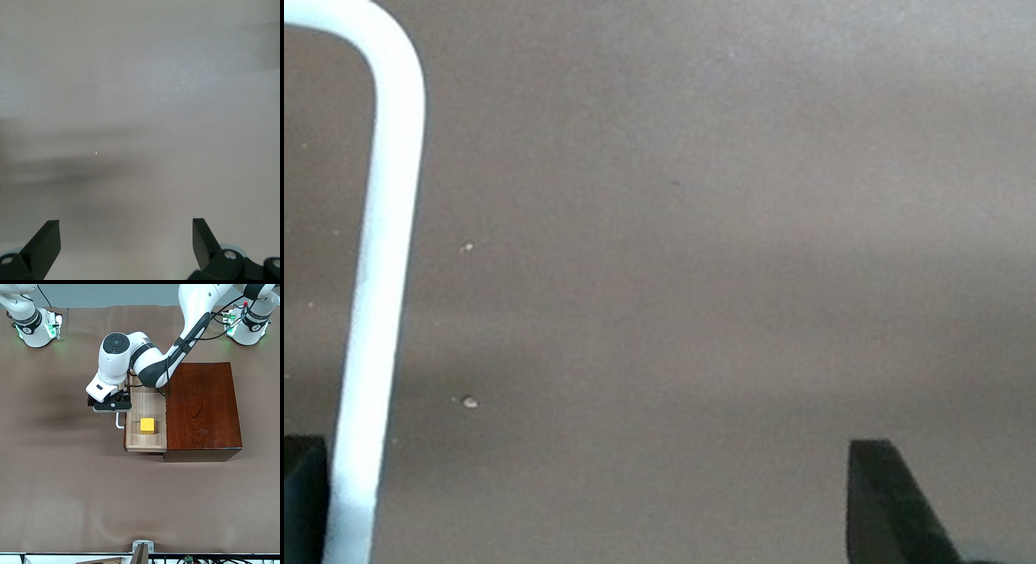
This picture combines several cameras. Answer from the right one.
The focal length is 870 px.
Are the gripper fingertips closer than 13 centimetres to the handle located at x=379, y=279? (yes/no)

Yes

